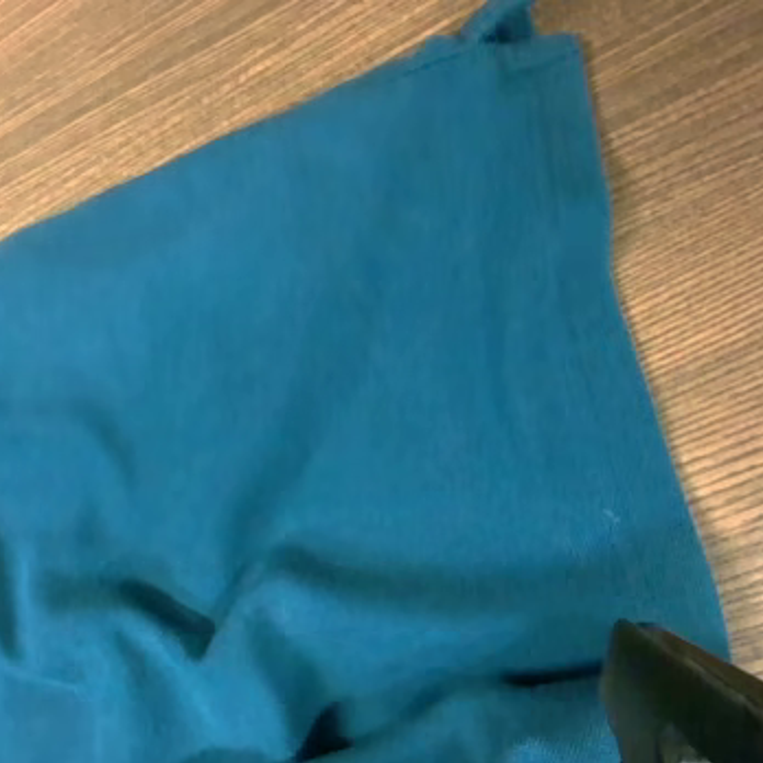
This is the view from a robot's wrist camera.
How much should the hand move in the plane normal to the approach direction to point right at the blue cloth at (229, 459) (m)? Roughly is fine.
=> Left by 0.02 metres, down by 0.07 metres
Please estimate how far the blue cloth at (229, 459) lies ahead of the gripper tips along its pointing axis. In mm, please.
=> 168 millimetres
